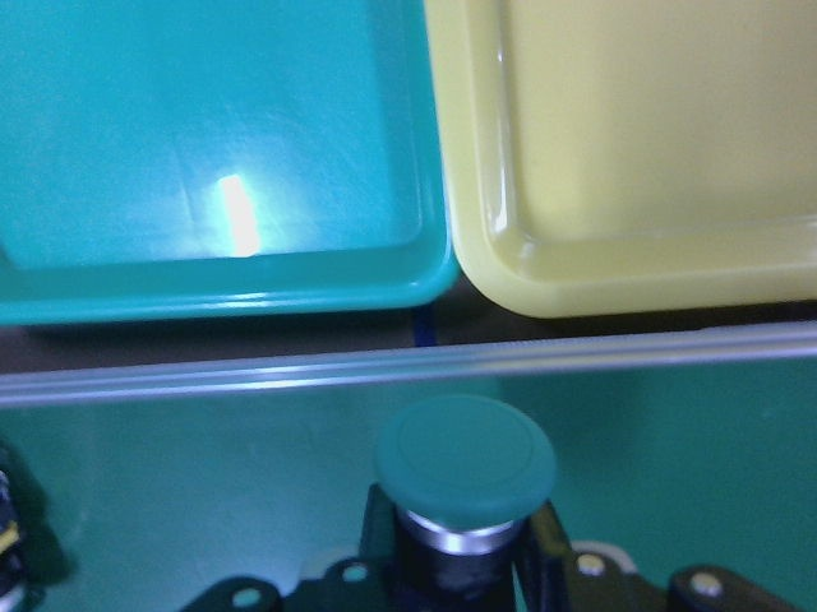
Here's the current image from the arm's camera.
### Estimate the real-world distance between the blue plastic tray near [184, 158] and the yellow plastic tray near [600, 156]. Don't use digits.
Seven inches.

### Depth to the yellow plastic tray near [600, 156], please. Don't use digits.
Nine inches.

